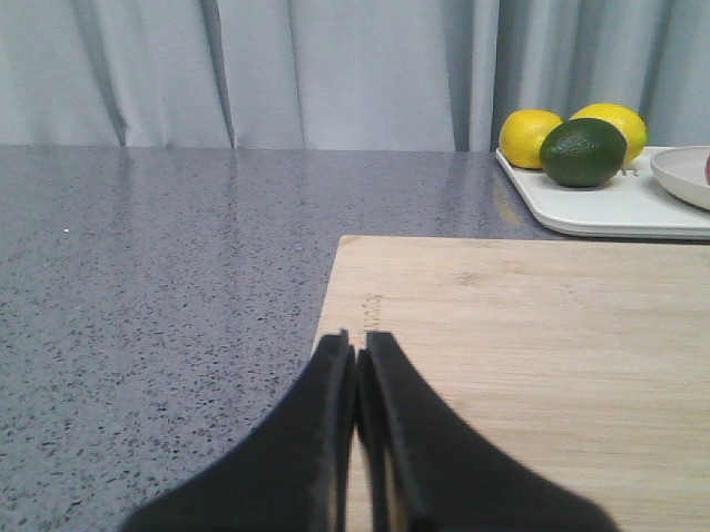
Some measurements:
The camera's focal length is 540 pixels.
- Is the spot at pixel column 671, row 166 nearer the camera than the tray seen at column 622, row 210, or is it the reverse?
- It looks like the tray seen at column 622, row 210 is nearer.
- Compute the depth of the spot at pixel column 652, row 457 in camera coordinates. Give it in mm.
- That's 196 millimeters.
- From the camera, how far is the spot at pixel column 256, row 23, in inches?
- The depth is 24.0 inches.
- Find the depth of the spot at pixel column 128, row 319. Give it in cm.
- About 30.9 centimeters.
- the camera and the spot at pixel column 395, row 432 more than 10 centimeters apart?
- No.
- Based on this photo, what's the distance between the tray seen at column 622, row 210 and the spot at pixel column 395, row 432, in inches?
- I'd say 17.6 inches.
